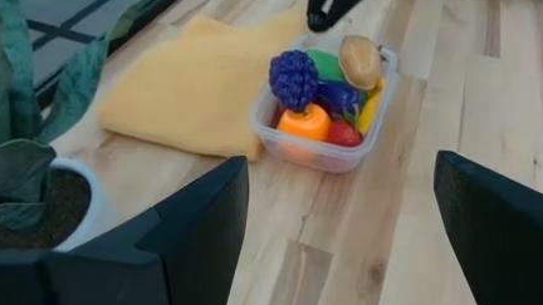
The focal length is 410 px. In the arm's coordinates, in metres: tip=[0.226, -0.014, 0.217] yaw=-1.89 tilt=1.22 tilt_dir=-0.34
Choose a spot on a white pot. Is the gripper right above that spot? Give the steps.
White pot: at (87, 207)
Spot straight below the gripper: below the picture
Gap right in the picture ≈ -0.152 m
Gap up in the picture ≈ 0.098 m
Picture right, in the arm's axes = (cos(yaw), sin(yaw)) = (cos(-1.89), sin(-1.89)) = (-0.314, -0.949)
Picture up, in the arm's axes = (-sin(yaw), cos(yaw)) = (0.949, -0.314)
Move = gap right · picture right + gap up · picture up = -0.152 · (-0.314, -0.949) + 0.098 · (0.949, -0.314) = (0.141, 0.113) m
New position = tip + move = (0.226, -0.014) + (0.141, 0.113) = (0.367, 0.099) m
Distance to move = √(0.141² + 0.113²) = 0.181 m
Lined up (within 0.02 m)? 0.181 ≥ 0.02, so no
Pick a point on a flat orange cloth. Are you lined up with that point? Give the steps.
Flat orange cloth: at (197, 85)
Spot straight below the gripper: below the picture
Gap right in the picture ≈ -0.115 m
Gap up in the picture ≈ 0.287 m
Picture right, in the arm's axes = (cos(yaw), sin(yaw)) = (cos(-1.89), sin(-1.89)) = (-0.314, -0.949)
Picture up, in the arm's axes = (-sin(yaw), cos(yaw)) = (0.949, -0.314)
Move = gap right · picture right + gap up · picture up = -0.115 · (-0.314, -0.949) + 0.287 · (0.949, -0.314) = (0.308, 0.019) m
New position = tip + move = (0.226, -0.014) + (0.308, 0.019) = (0.534, 0.005) m
Distance to move = √(0.308² + 0.019²) = 0.309 m
Lined up (within 0.02 m)? 0.309 ≥ 0.02, so no
